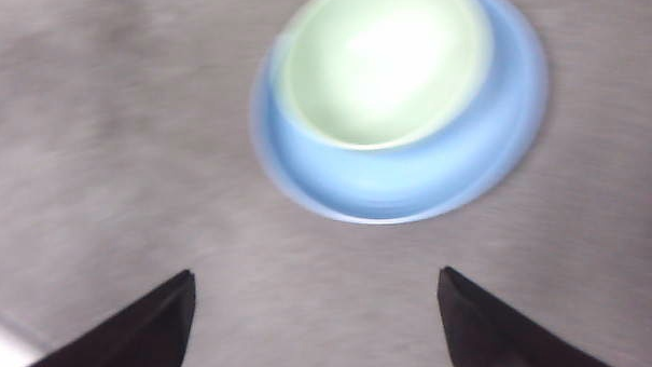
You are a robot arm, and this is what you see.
Am I supposed to move up or down in my camera frame to point at the green bowl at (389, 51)?
Up
Tell me how far the end effector's fingertips are from the blue plate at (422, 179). In mm, please.
~233 millimeters
Need to know: does aligning with the green bowl require a leftward move of the jaws?
No
